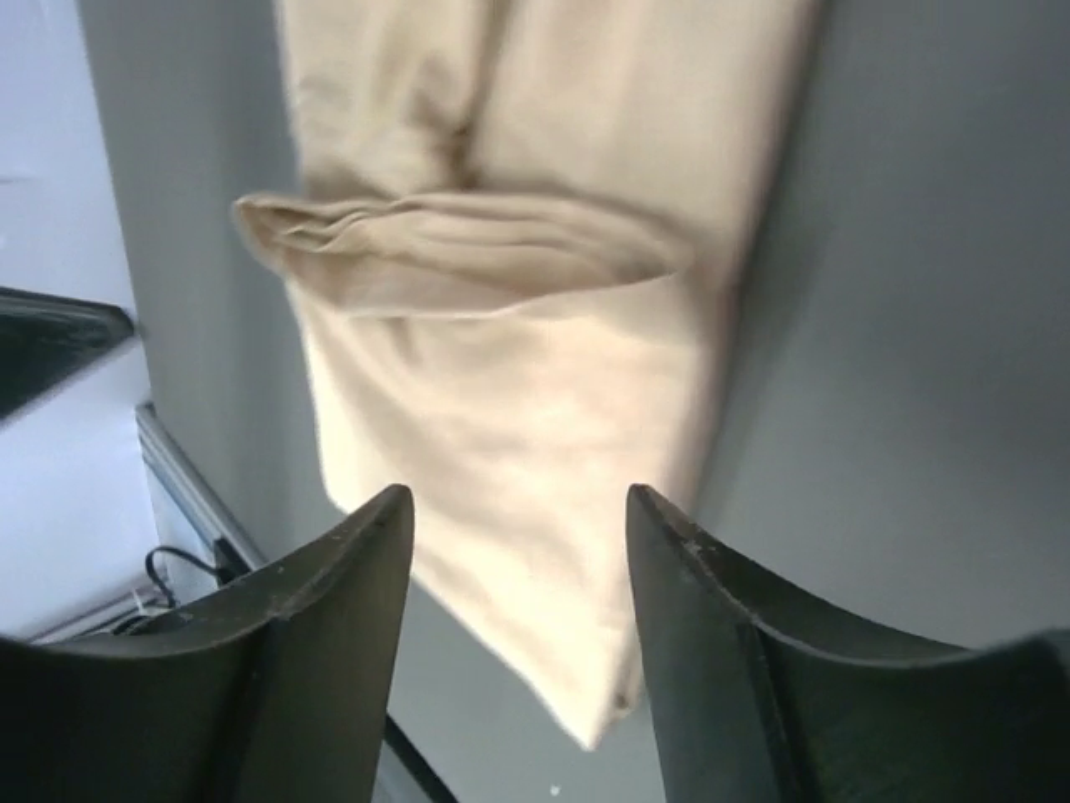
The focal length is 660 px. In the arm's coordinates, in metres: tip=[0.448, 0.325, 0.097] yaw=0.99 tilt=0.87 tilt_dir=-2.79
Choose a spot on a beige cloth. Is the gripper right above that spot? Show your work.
Beige cloth: at (510, 330)
Going straight down, the gripper lands at: (667, 418)
Gap right in the picture ≈ -0.064 m
Gap up in the picture ≈ 0.013 m
Picture right, in the arm's axes = (cos(yaw), sin(yaw)) = (cos(0.99), sin(0.99)) = (0.549, 0.836)
Picture up, in the arm's axes = (-sin(yaw), cos(yaw)) = (-0.836, 0.549)
Move = gap right * picture right + gap up * picture up = -0.064 * (0.549, 0.836) + 0.013 * (-0.836, 0.549) = (-0.046, -0.046) m
Goal = tip + move = (0.448, 0.325) + (-0.046, -0.046) = (0.402, 0.279) m
Distance to move = sqrt((-0.046)^2 + (-0.046)^2) = 0.065 m
Lined up (within 0.02 m)? 0.065 >= 0.02, so no
